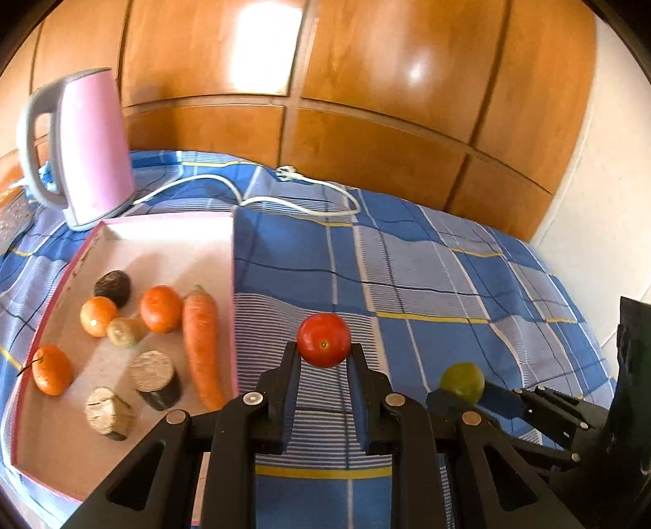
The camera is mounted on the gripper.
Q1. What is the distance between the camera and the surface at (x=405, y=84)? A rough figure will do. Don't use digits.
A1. thirty-eight centimetres

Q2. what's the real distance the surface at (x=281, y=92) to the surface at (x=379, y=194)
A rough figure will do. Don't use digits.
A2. twenty-eight centimetres

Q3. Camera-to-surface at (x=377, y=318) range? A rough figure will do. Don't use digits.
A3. twenty-five centimetres

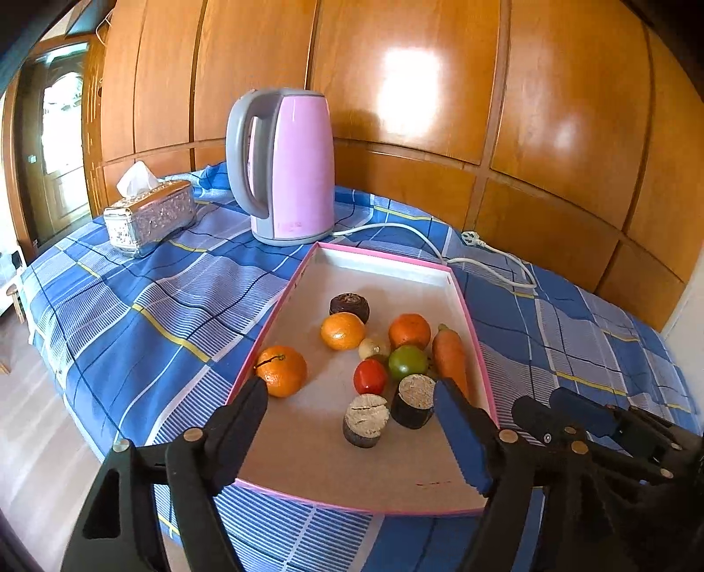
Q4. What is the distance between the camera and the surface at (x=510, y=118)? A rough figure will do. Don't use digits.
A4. thirty-six centimetres

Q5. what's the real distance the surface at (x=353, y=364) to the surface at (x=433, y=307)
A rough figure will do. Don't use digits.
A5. fourteen centimetres

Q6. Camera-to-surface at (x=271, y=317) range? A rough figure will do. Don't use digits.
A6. twenty-three centimetres

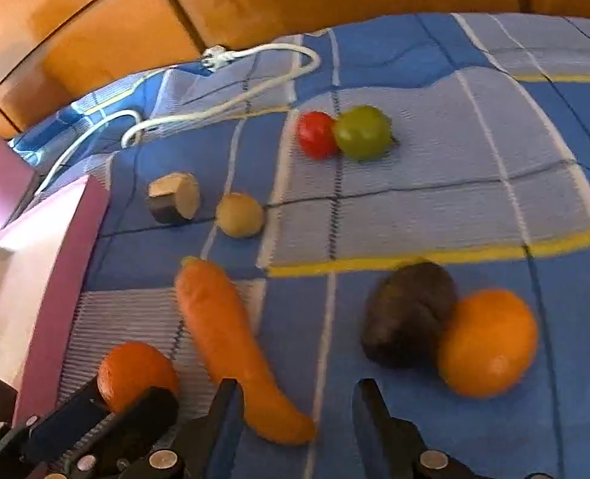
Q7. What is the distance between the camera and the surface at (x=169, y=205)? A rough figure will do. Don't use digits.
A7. twenty-two centimetres

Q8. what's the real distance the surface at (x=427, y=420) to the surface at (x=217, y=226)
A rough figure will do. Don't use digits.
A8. sixteen centimetres

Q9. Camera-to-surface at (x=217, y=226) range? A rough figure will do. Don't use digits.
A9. twenty-two centimetres

